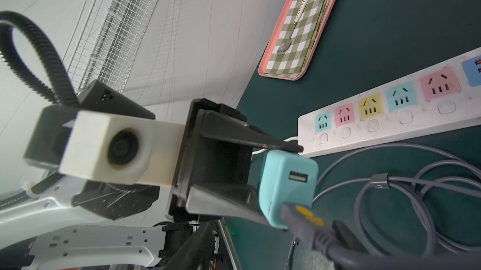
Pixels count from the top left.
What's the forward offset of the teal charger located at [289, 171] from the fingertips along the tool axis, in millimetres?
27 mm
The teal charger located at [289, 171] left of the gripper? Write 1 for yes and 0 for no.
0
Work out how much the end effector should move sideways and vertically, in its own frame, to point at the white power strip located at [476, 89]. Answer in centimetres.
23 cm right and 3 cm up
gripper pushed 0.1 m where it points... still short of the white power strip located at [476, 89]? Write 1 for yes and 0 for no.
1
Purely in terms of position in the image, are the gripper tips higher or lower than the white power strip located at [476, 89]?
lower
